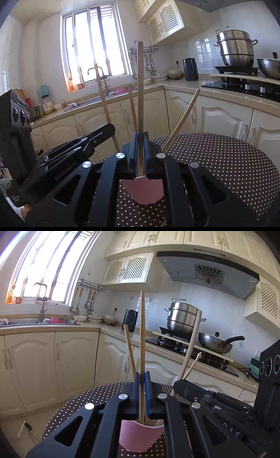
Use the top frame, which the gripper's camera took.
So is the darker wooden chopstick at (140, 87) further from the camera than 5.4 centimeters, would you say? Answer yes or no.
Yes.

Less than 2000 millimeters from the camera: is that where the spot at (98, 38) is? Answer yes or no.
Yes.

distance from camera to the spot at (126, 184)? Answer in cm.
Approx. 13.5 centimeters.

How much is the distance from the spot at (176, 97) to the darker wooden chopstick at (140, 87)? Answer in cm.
Approx. 80.2 centimeters.

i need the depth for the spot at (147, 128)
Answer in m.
Approx. 1.054 meters.

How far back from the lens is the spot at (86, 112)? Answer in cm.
Approx. 83.3 centimeters.

